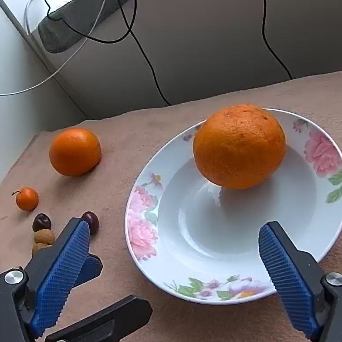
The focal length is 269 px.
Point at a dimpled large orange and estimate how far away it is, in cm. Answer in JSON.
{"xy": [239, 151], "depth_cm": 17.9}
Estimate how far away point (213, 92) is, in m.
0.489
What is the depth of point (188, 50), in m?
0.437
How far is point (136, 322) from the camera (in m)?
0.109
